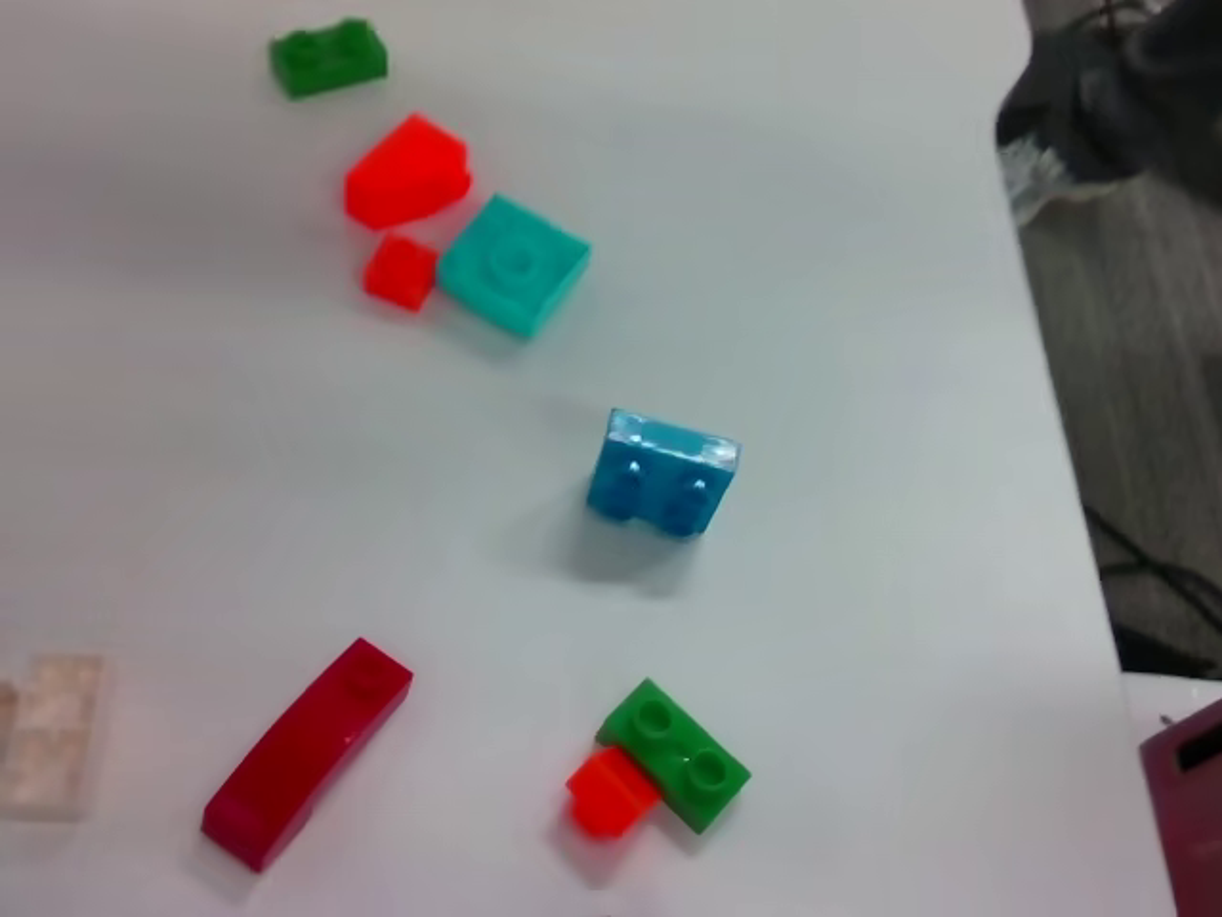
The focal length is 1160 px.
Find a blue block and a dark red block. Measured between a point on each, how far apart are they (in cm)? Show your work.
Blue block: pixel (663, 476), depth: about 27.4 cm
Dark red block: pixel (308, 751), depth: about 23.9 cm
Gap across the image: about 9.3 cm
Depth gap = 27.4 - 23.9 = 3.5 cm
Distance = sqrt(gap across the image^2 + depth gap^2) = sqrt(9.3^2 + 3.5^2) = 9.9 cm
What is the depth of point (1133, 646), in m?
1.016
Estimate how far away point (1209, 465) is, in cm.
135.6
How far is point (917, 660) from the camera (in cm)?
28.6
